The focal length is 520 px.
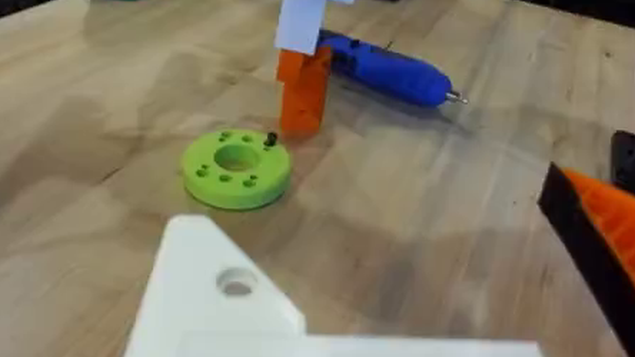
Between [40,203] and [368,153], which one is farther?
[368,153]

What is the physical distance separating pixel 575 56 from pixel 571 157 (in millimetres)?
282

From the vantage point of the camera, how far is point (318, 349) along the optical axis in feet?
0.286

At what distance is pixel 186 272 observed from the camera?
0.112 meters

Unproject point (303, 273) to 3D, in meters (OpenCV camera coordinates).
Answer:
(-0.010, 0.066, 0.364)

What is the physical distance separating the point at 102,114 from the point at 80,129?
2.9 cm

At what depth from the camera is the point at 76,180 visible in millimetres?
408

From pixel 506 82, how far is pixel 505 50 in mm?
100

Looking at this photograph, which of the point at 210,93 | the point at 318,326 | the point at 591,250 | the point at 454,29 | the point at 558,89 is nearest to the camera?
the point at 591,250

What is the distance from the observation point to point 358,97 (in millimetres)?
566

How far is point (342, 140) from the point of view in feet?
1.631

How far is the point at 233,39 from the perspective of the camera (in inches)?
25.45

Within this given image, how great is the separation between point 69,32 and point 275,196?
37.9cm

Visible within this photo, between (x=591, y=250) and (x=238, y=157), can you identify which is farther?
(x=238, y=157)

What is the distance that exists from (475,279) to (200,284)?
0.308 meters

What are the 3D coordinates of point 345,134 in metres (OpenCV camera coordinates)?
(0.027, -0.043, 0.507)

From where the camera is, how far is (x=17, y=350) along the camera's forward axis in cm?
29.4

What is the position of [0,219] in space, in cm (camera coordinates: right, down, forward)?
(-22.7, 2.9, 36.8)

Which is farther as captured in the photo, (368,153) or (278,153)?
(368,153)

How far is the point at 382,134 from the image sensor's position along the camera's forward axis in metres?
0.515

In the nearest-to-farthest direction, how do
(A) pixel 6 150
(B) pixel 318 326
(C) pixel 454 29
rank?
(B) pixel 318 326, (A) pixel 6 150, (C) pixel 454 29

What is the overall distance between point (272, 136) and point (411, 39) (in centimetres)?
35.7

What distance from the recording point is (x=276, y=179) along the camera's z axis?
0.407m
